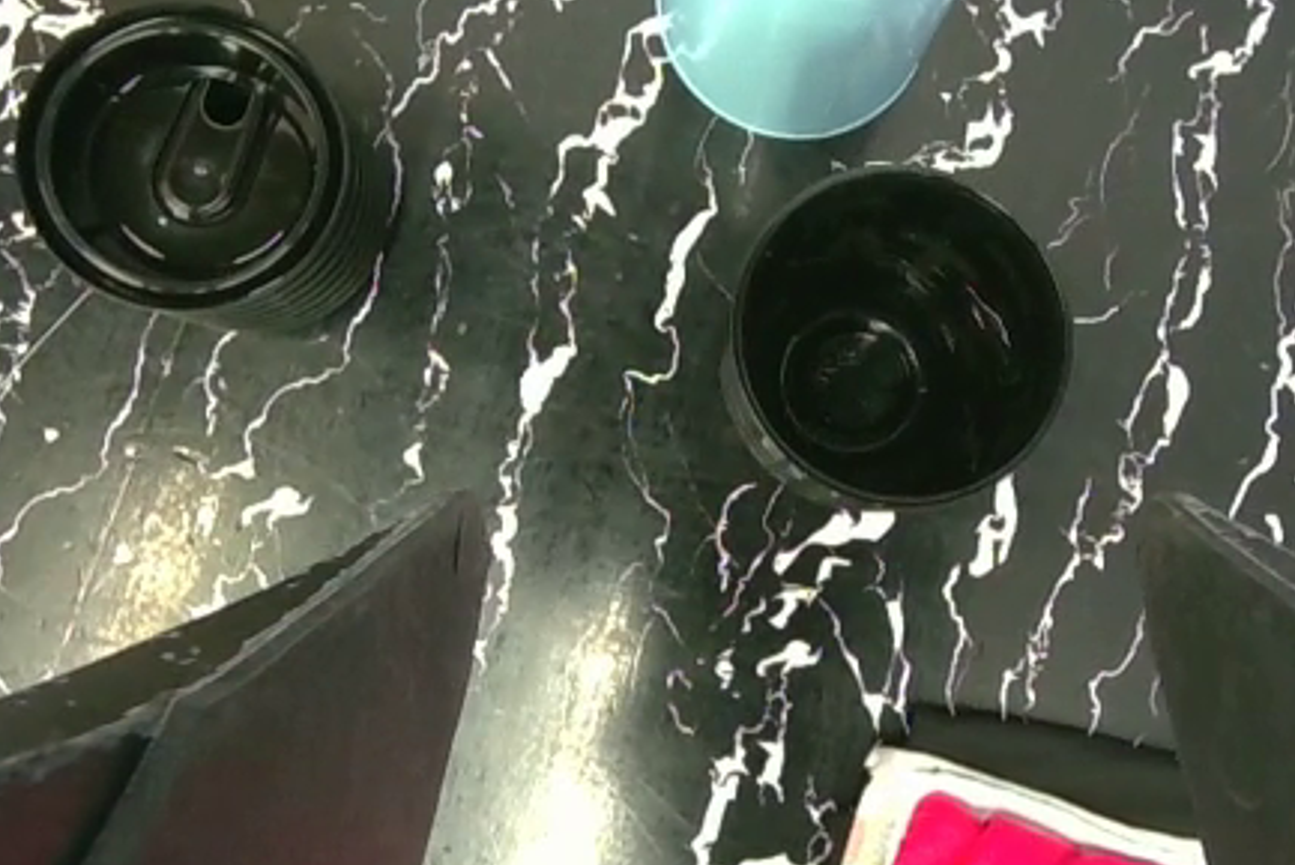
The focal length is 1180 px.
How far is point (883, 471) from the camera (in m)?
0.362
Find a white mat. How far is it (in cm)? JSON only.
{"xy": [877, 836], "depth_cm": 40.4}
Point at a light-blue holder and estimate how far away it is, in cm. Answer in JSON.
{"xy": [806, 46], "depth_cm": 36.0}
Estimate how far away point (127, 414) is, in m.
0.409
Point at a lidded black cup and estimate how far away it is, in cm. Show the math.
Pixel: (201, 169)
Opposite edges: (170, 309), (242, 18)
Span in pixels = √((242 - 170)² + (309 - 18)²) = 300 px
Real span ≈ 8.7 cm
Depth = focal length · real span / span in pixels = 1180 · 8.7 / 300 = 34.2 cm
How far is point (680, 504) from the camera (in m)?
0.431
